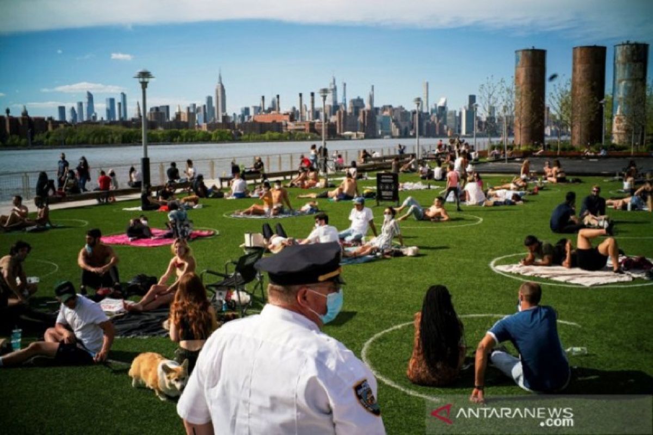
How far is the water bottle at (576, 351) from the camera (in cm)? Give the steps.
Opposite edges: (564, 351), (587, 351)
True size ≈ 30.3 cm
Apparent size = 587 - 564 = 23 px
Focal length ≈ 630 px
Depth = focal length * true size / apparent size = 630 * 30.3 / 23 = 830.0 cm
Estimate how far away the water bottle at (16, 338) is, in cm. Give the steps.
Opposite edges: (16, 328), (15, 350)
True size ≈ 32.9 cm
Apparent size = sqrt((16 - 15)^2 + (350 - 328)^2) = 22 px
Depth = focal length * true size / apparent size = 630 * 32.9 / 22 = 942.1 cm
